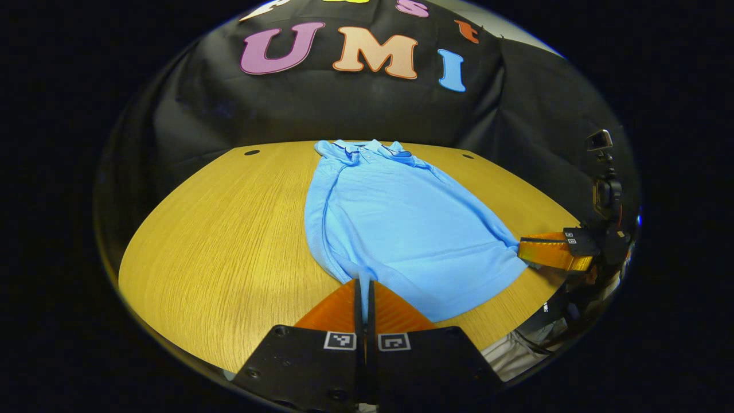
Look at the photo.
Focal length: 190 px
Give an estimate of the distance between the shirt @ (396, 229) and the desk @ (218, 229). About 247 mm.
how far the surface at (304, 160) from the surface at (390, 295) About 427 mm.
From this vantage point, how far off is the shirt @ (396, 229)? About 229 mm.
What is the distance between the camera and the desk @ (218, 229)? About 193 mm.
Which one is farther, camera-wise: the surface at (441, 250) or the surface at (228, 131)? The surface at (228, 131).
